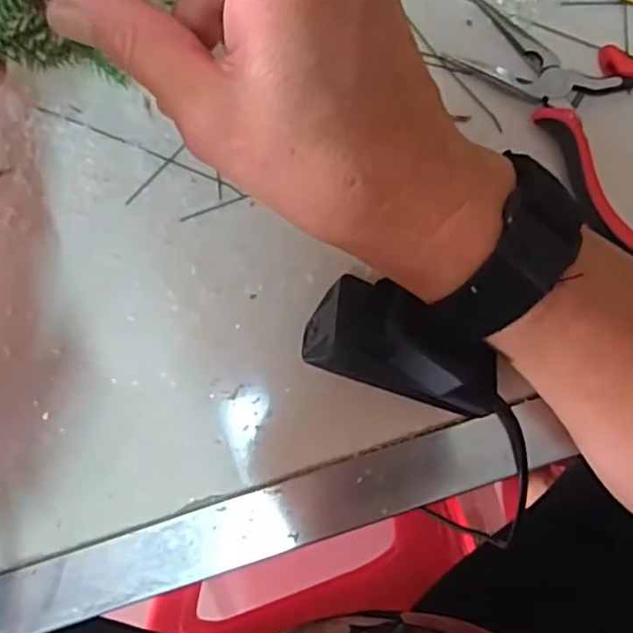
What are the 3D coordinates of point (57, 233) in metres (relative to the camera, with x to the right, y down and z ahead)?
(-0.102, -0.032, 0.272)

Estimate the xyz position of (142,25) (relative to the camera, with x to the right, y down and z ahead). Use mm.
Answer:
(-47, -78, 187)

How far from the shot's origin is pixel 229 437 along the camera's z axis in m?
0.268

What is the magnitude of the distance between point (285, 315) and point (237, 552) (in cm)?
9.9

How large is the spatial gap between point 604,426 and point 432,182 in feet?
0.353

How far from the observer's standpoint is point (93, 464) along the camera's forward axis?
27.0cm

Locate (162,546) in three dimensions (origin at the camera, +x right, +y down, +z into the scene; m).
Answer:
(-0.063, 0.094, 0.270)

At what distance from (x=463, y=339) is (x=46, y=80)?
0.190m

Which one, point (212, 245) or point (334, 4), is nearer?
point (334, 4)

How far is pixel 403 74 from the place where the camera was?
175mm

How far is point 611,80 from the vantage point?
0.846 feet

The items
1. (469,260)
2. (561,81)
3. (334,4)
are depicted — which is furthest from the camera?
(561,81)

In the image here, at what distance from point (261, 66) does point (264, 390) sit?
140 mm

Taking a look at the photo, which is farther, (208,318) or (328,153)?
(208,318)

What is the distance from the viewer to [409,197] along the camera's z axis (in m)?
0.181

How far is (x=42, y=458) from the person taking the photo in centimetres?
27.1

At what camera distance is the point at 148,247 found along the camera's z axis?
0.271 meters

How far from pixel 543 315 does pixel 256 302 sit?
119 mm

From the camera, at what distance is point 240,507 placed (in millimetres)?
270

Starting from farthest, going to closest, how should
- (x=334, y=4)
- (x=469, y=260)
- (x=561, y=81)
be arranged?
(x=561, y=81), (x=469, y=260), (x=334, y=4)

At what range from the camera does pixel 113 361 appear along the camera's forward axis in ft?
0.886

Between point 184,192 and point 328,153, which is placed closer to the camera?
point 328,153
